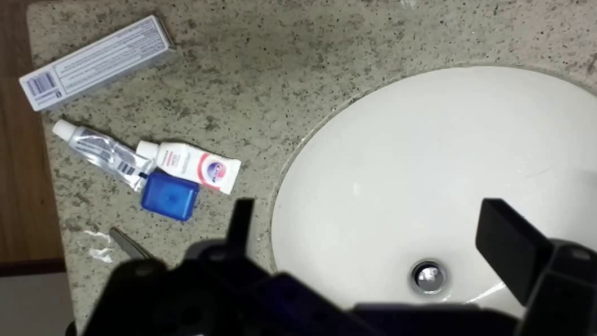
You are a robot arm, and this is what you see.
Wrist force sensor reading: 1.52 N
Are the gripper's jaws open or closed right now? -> Open, spread wide apart
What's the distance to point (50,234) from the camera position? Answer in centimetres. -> 121.7 centimeters.
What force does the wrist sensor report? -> 1.52 N
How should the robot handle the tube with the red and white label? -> Grip gently, without squeezing out the contents
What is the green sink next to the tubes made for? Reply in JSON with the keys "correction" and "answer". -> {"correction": "The sink is white, not green.", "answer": "It is a basin for washing, with a drain to let the water out."}
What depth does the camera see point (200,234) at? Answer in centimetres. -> 43.4 centimeters.
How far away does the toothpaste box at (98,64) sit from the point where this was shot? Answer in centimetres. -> 38.4 centimeters.
